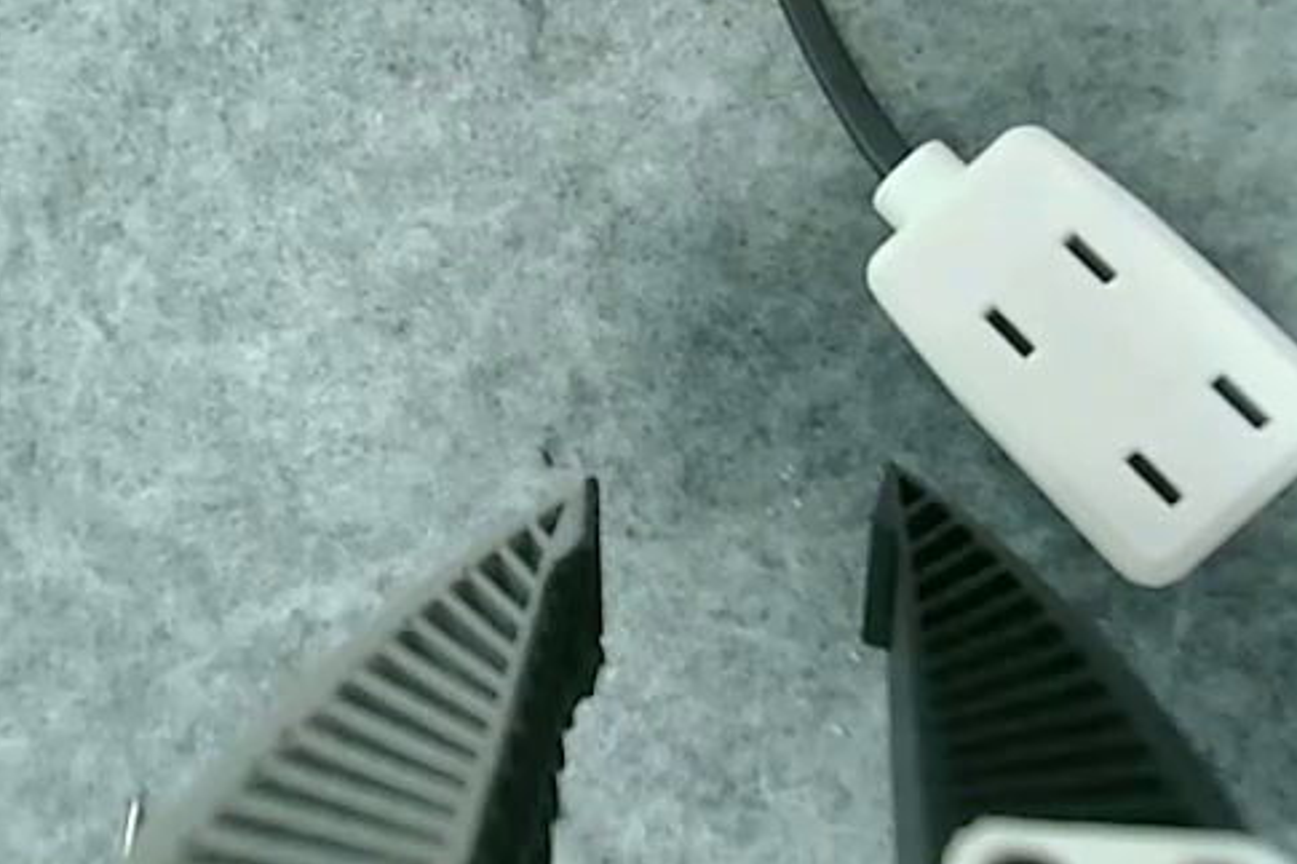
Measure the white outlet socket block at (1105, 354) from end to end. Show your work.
Real span ≈ 5.4 cm
Endpoints: (909, 158), (1261, 510)
Apparent span = √((1261 - 909)² + (510 - 158)²) = 498 px
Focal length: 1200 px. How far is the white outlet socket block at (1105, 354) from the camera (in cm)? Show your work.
Distance from the camera = focal length × real span / apparent span = 1200 × 5.4 / 498 = 13.0 cm
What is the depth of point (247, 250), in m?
0.179
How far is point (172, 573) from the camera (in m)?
0.178
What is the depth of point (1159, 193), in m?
0.151
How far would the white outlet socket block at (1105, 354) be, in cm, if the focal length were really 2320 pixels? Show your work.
Distance from the camera = focal length × real span / apparent span = 2320 × 5.4 / 498 = 25.2 cm
